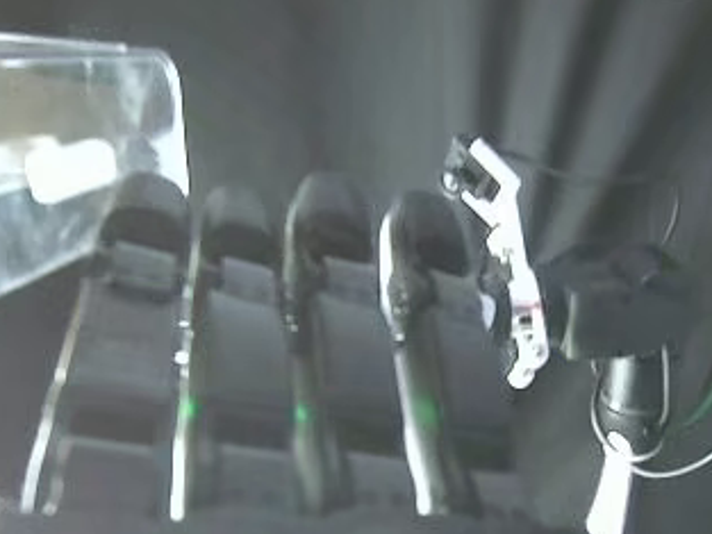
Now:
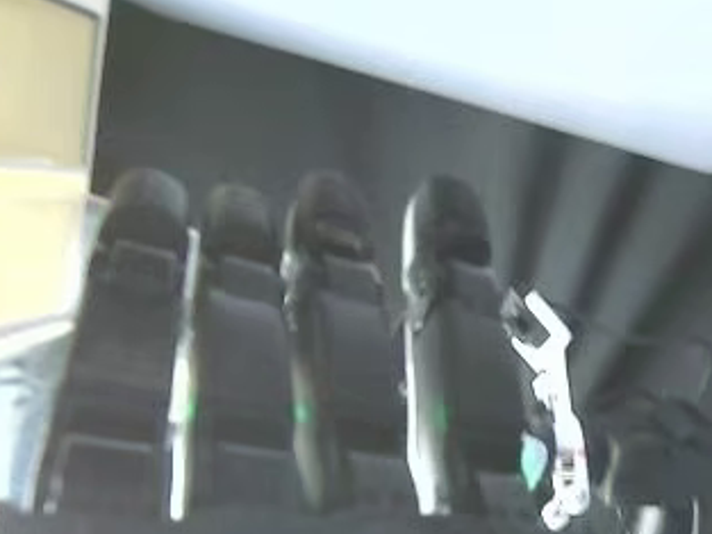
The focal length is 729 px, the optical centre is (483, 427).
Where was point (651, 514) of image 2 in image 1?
[622, 368]
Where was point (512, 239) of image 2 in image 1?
[475, 88]
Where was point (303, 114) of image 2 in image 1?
out of view
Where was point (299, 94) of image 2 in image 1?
out of view
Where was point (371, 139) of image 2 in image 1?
out of view
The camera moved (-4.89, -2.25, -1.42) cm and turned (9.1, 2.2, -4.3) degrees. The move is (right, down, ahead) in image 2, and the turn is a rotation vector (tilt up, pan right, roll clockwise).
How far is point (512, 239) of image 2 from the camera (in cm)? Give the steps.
Same point in image 1: (475, 88)
Lens distortion: small
Corrected for the turn = (475, 88) rotated by (-9.1, -2.2, 4.3) degrees = (468, 219)
Disparity in x = 468 - 512 = -44 px
Pixels from centre = 468 - 483 = -15 px
Depth = (focal length × move right - pixels from centre × move ahead) / disparity = (729 × (-4.89) - (-15) × (-1.42)) / (-44) = (-3564.81 - 21.3) / (-44) = -3586.11 / (-44) = 81.5 cm
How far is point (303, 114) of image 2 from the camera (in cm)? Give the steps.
Same point in image 1: out of view, so can't triangulate
Depth ≈ 80.1 cm
